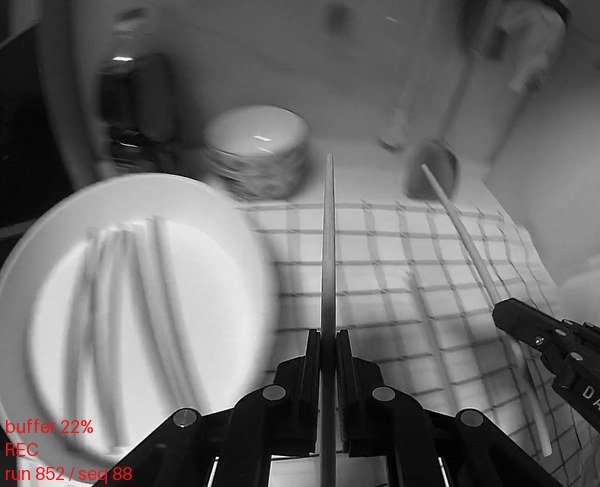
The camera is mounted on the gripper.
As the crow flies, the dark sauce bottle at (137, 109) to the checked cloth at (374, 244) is 31.9 cm.
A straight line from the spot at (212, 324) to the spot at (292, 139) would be 21.6 cm long.
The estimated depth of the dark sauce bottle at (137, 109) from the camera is 25.0 cm.
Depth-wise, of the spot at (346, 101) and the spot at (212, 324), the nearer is the spot at (212, 324).
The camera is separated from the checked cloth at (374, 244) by 33.7 cm.
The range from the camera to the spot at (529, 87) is 33.7 cm.
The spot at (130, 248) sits 27.3 cm from the camera.
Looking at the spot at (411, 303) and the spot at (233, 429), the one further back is the spot at (411, 303).
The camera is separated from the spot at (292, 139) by 31.3 cm.
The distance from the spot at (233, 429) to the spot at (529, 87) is 61.3 cm.
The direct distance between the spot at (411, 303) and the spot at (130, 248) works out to 31.4 cm.
